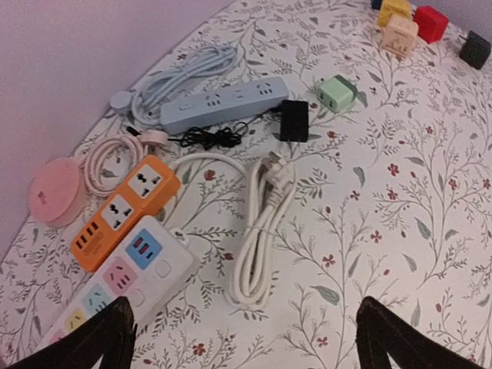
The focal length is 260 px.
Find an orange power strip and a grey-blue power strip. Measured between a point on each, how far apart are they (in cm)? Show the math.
Orange power strip: at (151, 184), depth ≈ 28.7 cm
Grey-blue power strip: at (248, 99), depth ≈ 32.8 cm
Offset across the image ≈ 15.7 cm
Depth offset = 32.8 - 28.7 = 4.1 cm
Distance = √(offset across the image² + depth offset²) = √(15.7² + 4.1²) = 16.2 cm
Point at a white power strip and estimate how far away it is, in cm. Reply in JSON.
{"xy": [147, 268], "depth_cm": 24.6}
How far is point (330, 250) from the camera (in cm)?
26.5
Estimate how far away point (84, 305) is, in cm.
23.1
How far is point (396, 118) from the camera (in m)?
0.329
